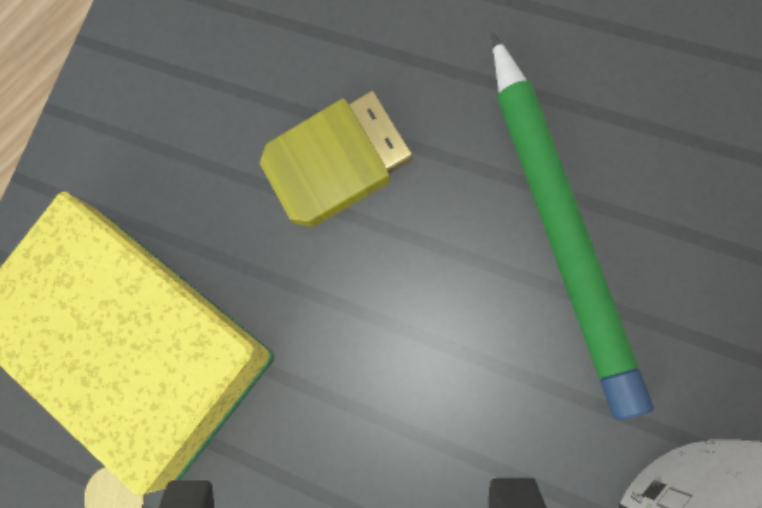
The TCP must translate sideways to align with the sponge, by 8.3 centimeters left.
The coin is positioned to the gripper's left.
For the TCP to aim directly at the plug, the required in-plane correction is 0.6 centimeters left and 6.5 centimeters up.
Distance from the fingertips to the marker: 11.5 centimeters.
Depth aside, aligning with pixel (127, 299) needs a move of 7.9 centimeters left and 2.3 centimeters up.
